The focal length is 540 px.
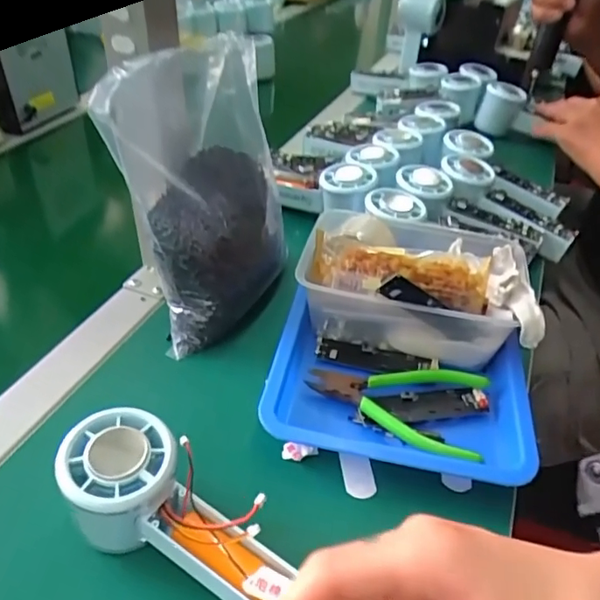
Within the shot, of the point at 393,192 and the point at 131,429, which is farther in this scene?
the point at 393,192

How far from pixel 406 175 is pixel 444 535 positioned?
1.272 ft

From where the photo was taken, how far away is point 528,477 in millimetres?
313

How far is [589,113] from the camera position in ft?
2.25

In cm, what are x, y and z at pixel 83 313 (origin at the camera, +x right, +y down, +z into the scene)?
(-34.8, 2.2, 86.1)

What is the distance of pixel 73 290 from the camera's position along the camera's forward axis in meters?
0.84

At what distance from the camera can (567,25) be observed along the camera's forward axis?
0.75 meters

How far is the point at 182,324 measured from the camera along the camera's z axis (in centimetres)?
41.0

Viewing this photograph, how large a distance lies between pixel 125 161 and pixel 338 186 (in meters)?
0.21

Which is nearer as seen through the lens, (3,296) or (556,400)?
(556,400)

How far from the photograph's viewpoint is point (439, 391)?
384 millimetres

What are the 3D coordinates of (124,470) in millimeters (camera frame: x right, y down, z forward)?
(-87, 85, 267)

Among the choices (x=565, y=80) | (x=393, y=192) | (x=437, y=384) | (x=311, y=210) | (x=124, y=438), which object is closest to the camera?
(x=124, y=438)

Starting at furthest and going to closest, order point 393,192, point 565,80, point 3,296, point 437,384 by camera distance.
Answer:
1. point 565,80
2. point 3,296
3. point 393,192
4. point 437,384

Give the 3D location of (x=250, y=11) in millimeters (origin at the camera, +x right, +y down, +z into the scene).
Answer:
(-106, -618, 1148)

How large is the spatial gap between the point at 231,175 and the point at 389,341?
175 millimetres

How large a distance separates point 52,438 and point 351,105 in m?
0.73

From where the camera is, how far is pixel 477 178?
54.0 centimetres

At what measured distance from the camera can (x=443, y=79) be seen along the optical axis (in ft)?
2.60

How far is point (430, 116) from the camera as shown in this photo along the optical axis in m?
0.66

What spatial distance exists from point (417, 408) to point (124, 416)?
195 mm

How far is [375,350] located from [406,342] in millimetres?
25

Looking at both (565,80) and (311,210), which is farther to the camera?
(565,80)
